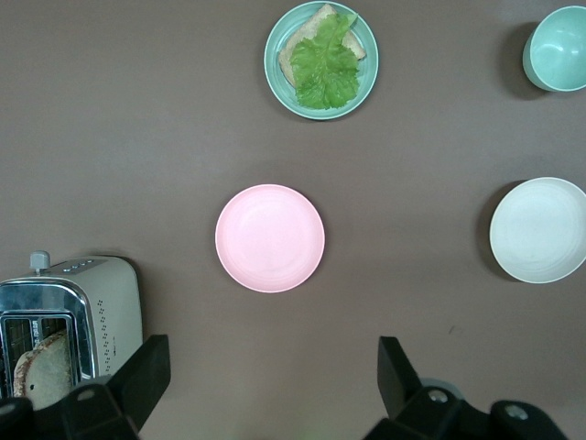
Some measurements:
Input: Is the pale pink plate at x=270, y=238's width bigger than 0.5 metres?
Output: no
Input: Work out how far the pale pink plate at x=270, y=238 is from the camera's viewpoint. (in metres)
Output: I'd say 0.667 metres.
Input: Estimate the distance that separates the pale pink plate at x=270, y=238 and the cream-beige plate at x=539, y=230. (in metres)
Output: It's about 0.502 metres.
